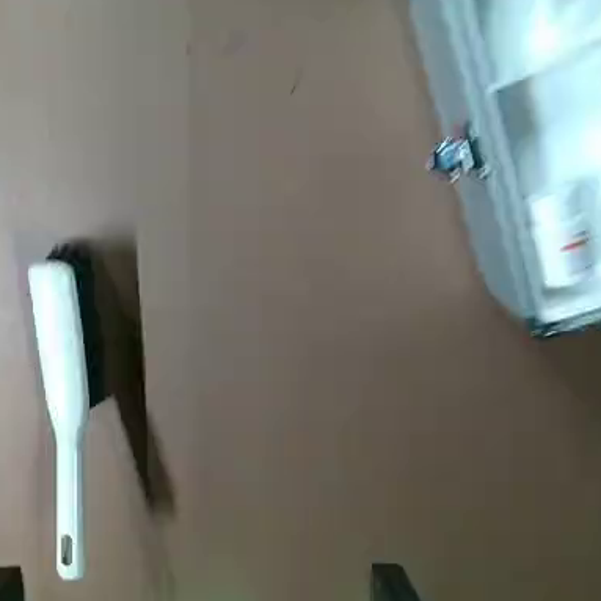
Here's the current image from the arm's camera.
To center the brush located at x=61, y=281 on the tool axis, the gripper moves thirteen centimetres to the left and eight centimetres up.
The approach depth from the fingertips to the brush located at x=61, y=281 is about thirty-three centimetres.
